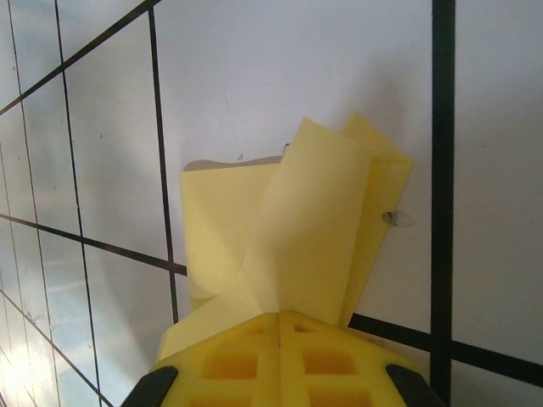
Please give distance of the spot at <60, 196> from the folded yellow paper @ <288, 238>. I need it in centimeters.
About 19.5 cm apart.
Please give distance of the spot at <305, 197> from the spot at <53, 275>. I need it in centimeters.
About 25.0 cm apart.
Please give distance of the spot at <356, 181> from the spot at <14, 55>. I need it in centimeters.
About 30.1 cm apart.
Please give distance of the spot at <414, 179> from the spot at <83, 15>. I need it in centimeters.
About 17.7 cm apart.
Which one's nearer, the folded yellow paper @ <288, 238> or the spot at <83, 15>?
The folded yellow paper @ <288, 238>, it seems.
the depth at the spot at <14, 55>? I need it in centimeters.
Its depth is about 25.3 cm.
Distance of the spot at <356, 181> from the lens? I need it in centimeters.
The camera is 7.2 cm from the spot at <356, 181>.
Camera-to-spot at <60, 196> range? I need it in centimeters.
The camera is 21.7 cm from the spot at <60, 196>.
